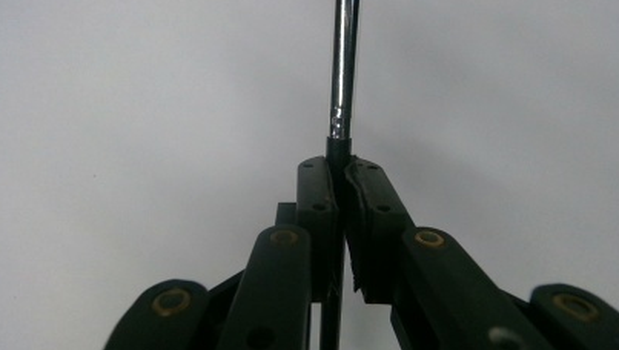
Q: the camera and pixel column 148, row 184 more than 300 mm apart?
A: No.
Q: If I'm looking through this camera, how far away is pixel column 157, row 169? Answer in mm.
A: 164 mm.
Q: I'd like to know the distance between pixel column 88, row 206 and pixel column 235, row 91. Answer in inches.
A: 3.8 in.
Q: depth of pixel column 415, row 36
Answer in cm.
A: 14.5 cm.
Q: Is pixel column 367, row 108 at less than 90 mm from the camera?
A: No.
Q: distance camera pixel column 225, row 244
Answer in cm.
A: 16.2 cm.
